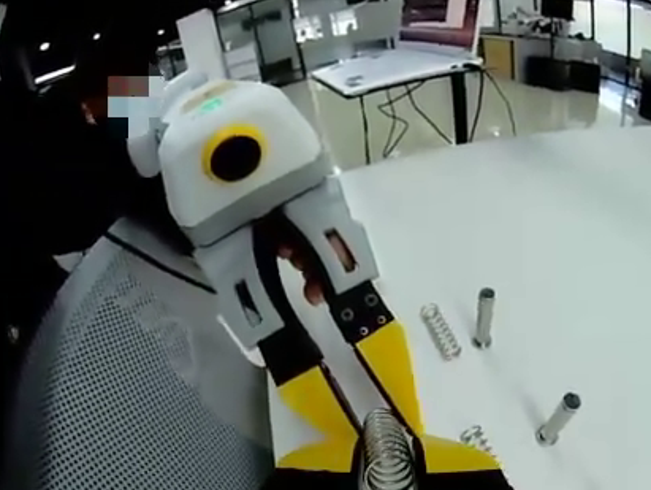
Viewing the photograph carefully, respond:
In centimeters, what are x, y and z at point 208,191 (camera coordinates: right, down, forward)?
(-5.1, -2.4, 13.8)

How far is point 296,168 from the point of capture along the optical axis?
0.153 m

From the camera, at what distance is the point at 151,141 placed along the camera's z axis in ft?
0.452

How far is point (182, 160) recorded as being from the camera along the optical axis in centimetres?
12.4

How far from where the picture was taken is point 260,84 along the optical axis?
12.7 cm

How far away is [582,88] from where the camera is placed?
10.833 ft

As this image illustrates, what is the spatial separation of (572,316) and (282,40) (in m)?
5.285

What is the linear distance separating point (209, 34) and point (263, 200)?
208.01 inches

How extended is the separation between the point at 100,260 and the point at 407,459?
0.775ft

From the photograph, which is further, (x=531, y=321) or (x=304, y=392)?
(x=531, y=321)

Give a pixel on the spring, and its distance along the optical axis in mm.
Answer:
(392, 449), 99 mm

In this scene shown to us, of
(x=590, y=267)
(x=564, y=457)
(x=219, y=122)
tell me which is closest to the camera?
(x=219, y=122)

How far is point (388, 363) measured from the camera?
128mm

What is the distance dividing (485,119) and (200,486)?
10.475ft

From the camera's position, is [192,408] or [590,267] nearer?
[192,408]

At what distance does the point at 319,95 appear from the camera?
404.1 centimetres

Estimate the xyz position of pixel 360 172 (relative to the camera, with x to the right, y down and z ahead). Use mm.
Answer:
(56, -123, 554)

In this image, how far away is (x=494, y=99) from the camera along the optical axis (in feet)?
10.453
